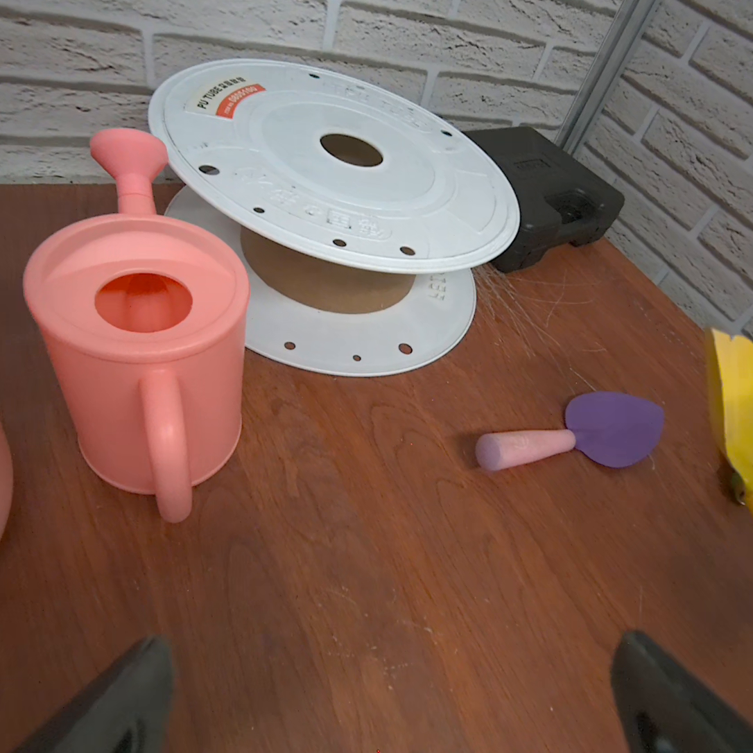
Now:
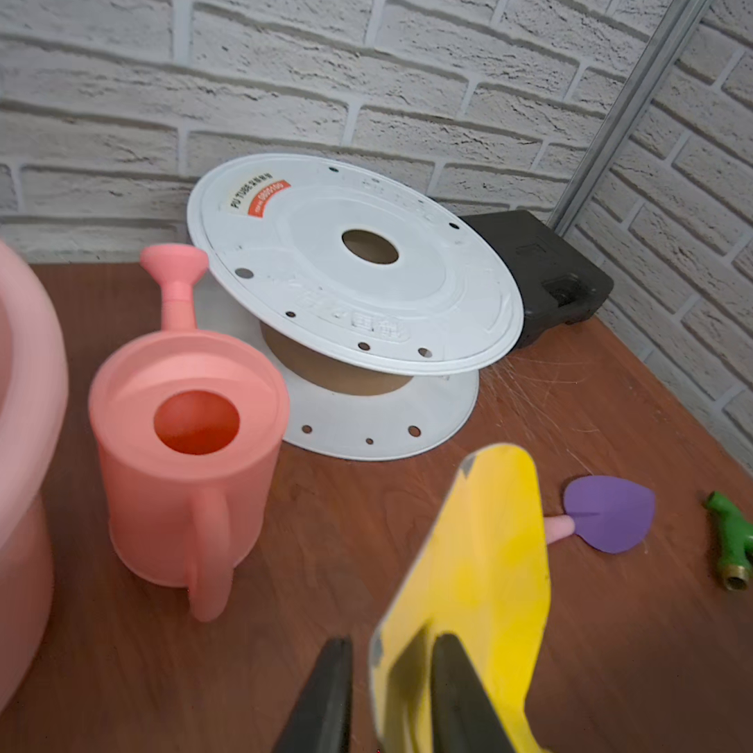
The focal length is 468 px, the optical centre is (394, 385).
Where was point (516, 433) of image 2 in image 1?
[516, 351]
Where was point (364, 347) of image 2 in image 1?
[339, 243]
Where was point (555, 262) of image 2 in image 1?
[560, 177]
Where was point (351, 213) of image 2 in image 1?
[331, 118]
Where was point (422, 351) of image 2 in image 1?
[405, 249]
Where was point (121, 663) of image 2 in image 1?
[91, 565]
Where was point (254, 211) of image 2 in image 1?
[223, 112]
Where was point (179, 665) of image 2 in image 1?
[152, 567]
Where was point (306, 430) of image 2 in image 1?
[288, 346]
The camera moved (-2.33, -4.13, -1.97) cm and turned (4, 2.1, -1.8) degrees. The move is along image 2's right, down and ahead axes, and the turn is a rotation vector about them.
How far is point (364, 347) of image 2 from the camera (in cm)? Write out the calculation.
Match in image 1: (339, 243)
Lens distortion: small, but non-square pixels can throw off triangulation
Estimated depth ≈ 32.8 cm
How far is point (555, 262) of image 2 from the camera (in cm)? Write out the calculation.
Match in image 1: (560, 177)
Lens distortion: small, but non-square pixels can throw off triangulation
Estimated depth ≈ 62.7 cm
